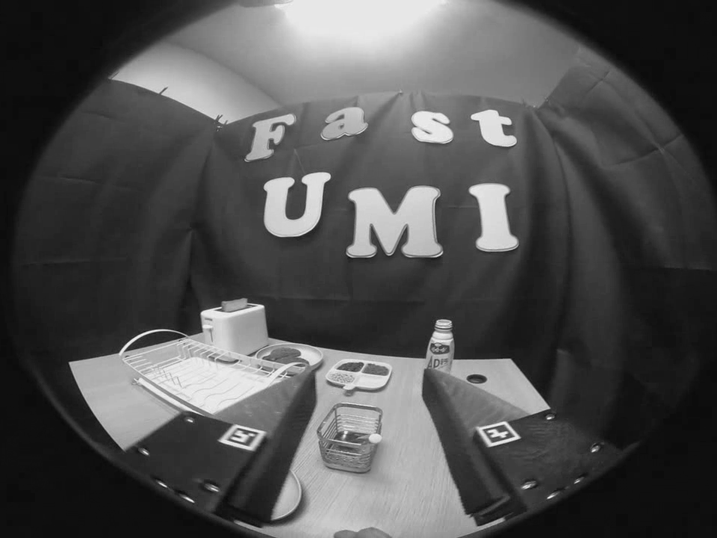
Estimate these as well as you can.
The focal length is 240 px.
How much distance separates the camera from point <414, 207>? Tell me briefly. Point <414, 207> sits 84.2 cm from the camera.
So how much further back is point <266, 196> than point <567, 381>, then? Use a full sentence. Behind point <567, 381>, at a greater camera distance, sits point <266, 196>, by 45.1 cm.
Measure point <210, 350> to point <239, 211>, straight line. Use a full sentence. Point <239, 211> lies at a distance from point <210, 350> of about 69.8 cm.
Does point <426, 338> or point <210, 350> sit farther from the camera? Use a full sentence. Between point <210, 350> and point <426, 338>, the one that lies farther from the camera is point <426, 338>.
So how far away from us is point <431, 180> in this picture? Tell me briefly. The image puts point <431, 180> at a depth of 83.3 cm.
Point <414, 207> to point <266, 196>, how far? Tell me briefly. Point <414, 207> and point <266, 196> are 61.7 cm apart.
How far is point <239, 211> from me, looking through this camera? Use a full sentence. From where the picture was taken, point <239, 211> is about 97.7 cm away.
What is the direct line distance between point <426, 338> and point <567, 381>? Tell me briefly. The 3D distance between point <426, 338> and point <567, 381> comes to 57.5 cm.
